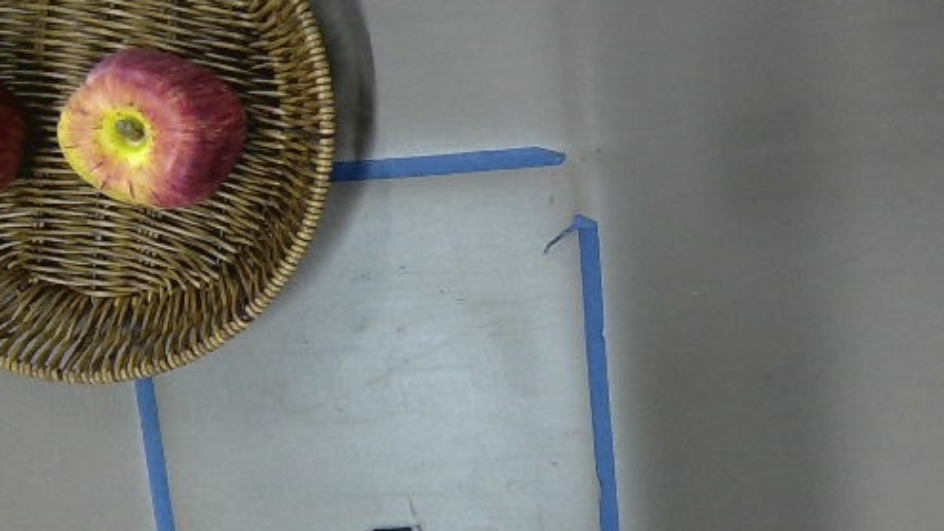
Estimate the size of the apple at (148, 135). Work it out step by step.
Real size: about 6.7 cm
Edge pixels: (109, 194), (197, 63)
Apparent size = sqrt((197 - 109)^2 + (194 - 63)^2) = 158 px
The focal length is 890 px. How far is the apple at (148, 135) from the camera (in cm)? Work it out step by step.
Distance = focal length * real size / apparent size = 890 * 6.7 / 158 = 37.7 cm
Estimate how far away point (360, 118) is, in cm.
43.9
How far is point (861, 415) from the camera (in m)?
0.458
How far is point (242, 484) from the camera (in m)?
0.474
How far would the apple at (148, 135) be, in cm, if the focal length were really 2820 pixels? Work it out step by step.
Distance = focal length * real size / apparent size = 2820 * 6.7 / 158 = 119.6 cm
